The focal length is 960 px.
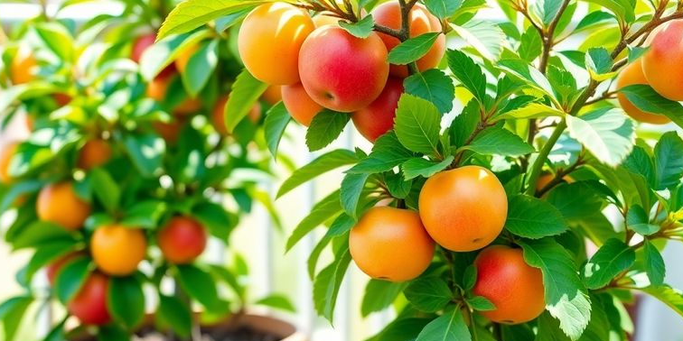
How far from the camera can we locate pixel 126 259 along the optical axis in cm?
124

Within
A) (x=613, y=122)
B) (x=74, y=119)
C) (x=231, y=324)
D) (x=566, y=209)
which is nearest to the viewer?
(x=613, y=122)

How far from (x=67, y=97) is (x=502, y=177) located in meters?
0.69

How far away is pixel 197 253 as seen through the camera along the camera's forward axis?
1.29m

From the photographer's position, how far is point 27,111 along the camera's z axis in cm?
130

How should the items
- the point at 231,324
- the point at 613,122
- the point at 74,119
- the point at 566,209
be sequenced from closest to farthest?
1. the point at 613,122
2. the point at 566,209
3. the point at 74,119
4. the point at 231,324

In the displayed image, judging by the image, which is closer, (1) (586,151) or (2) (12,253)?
(1) (586,151)

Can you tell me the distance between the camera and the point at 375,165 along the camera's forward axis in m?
0.74

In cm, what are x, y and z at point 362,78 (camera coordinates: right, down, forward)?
(2, -7, 74)

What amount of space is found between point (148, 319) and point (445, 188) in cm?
91

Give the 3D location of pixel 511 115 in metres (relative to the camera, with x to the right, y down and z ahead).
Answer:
(0.13, -0.04, 0.73)

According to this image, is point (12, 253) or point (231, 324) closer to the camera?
point (12, 253)

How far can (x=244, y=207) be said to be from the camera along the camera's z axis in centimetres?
130

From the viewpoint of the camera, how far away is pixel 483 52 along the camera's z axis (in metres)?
0.70

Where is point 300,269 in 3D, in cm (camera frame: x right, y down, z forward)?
(-8, 19, 186)

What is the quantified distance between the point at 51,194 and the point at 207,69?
279mm

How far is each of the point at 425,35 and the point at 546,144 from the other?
17 centimetres

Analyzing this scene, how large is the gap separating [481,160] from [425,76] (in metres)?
0.10

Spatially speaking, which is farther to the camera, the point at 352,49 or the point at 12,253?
the point at 12,253

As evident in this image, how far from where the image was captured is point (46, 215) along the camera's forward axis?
126cm

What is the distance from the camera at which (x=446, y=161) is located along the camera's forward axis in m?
0.73

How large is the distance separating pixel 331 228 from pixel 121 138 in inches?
21.9

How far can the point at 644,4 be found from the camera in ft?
2.88
